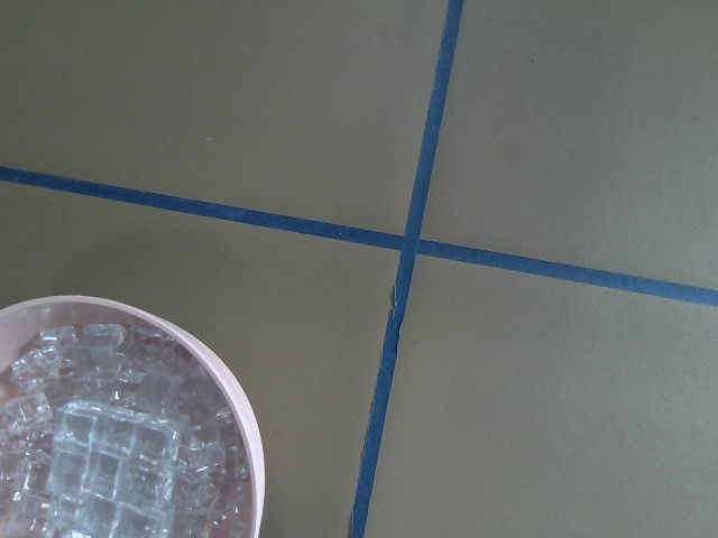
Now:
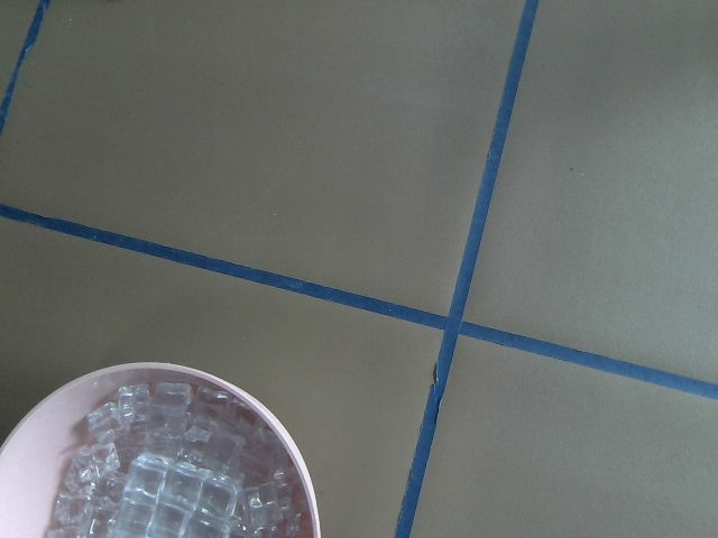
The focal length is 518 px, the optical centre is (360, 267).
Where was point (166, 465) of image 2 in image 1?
[98, 411]
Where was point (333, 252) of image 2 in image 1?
[275, 175]
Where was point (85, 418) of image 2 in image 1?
[9, 367]
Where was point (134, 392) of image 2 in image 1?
[58, 336]
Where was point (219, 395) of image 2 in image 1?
[154, 334]
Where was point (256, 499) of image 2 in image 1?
[196, 440]
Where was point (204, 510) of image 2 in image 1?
[142, 456]
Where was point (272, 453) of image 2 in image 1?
[212, 391]
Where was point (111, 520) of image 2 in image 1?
[48, 474]
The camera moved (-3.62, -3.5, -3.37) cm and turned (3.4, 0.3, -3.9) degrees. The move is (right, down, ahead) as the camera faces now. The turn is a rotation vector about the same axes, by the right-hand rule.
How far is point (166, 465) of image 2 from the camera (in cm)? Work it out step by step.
In image 1: (98, 411)
Lens distortion: small
Without the rotation = (98, 411) rotated by (-3.4, -0.3, 3.9) degrees = (80, 426)
Parallax in x = 80 − 166 = -86 px
Pixels from centre = 80 − 360 = -280 px
Depth = (focal length × move right − pixels from centre × move ahead) / parallax = (518 × (-3.62) − (-280) × (-3.37)) / (-86) = (-1875.16 − 943.6) / (-86) = -2818.76 / (-86) = 32.8 cm
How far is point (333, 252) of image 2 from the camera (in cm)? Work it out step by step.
In image 1: (275, 175)
Lens distortion: small
Without the rotation = (275, 175) rotated by (-3.4, -0.3, 3.9) degrees = (278, 201)
Parallax in x = 278 − 333 = -55 px
Pixels from centre = 278 − 360 = -82 px
Depth = (focal length × move right − pixels from centre × move ahead) / parallax = (518 × (-3.62) − (-82) × (-3.37)) / (-55) = (-1875.16 − 276.34) / (-55) = -2151.5 / (-55) = 39.1 cm
